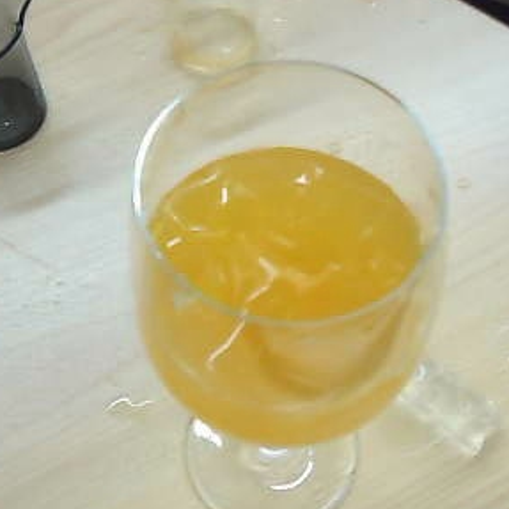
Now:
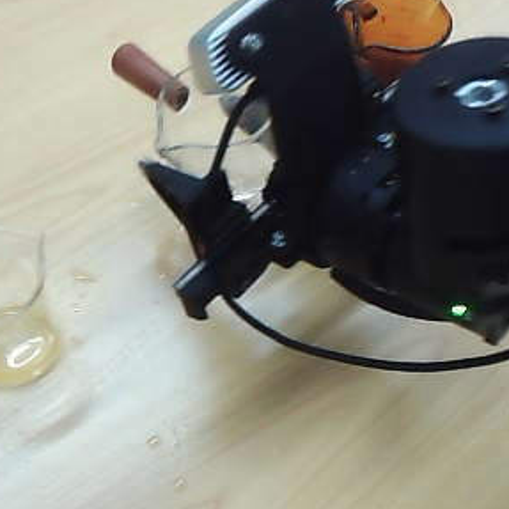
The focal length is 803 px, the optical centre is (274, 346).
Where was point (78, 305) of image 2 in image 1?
[280, 16]
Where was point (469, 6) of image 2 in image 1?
out of view
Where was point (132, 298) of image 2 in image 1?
[333, 18]
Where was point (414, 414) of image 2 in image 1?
out of view
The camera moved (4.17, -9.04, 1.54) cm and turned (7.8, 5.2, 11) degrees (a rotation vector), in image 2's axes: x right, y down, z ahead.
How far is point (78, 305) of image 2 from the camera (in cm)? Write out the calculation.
Same point in image 1: (280, 16)
Lens distortion: small
Corrected for the turn = (280, 16) rotated by (-7.8, -5.2, -11) degrees = (158, 147)
Shift in y = 147 - 305 = -158 px
Pixels from centre = 147 - 346 = -199 px
Depth = (focal length * move down - pixels from centre * move ahead) / shift = (803 * (-9.04) - (-199) * 1.54) / (-158) = (-7259.12 - (-306.46)) / (-158) = -6952.66 / (-158) = 44.0 cm
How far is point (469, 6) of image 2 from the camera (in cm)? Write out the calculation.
Same point in image 1: out of view, so can't triangulate
Depth by eye ~ 57.5 cm
